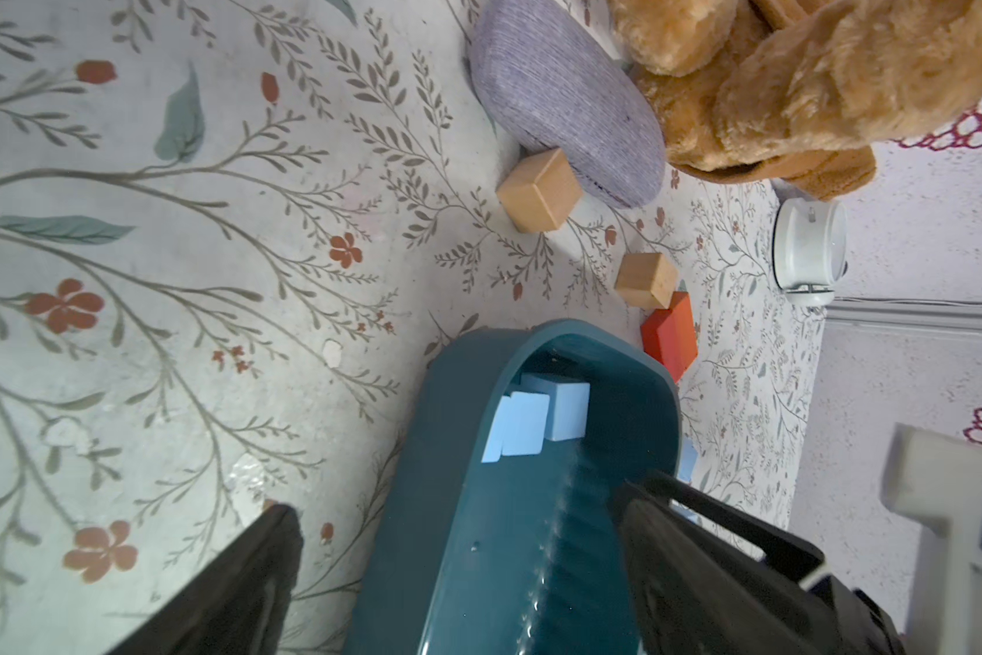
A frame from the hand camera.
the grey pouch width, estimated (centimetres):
6.4
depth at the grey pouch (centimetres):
19.2
